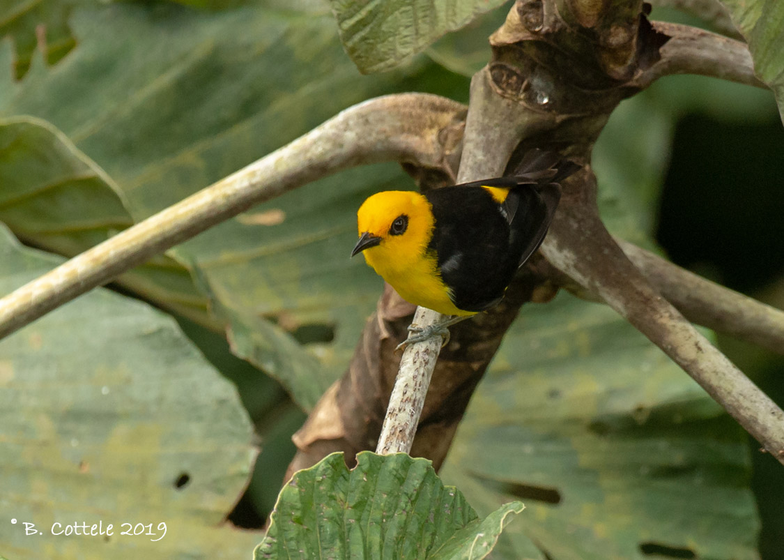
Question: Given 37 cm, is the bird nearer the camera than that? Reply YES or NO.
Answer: NO

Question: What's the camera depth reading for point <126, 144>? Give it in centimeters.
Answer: 75.2 cm

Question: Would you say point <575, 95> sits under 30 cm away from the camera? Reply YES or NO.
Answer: NO

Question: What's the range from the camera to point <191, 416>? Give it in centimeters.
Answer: 61.4 cm

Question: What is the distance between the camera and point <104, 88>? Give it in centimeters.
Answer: 74.9 cm

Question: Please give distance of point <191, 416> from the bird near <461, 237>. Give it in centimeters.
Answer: 18.8 cm

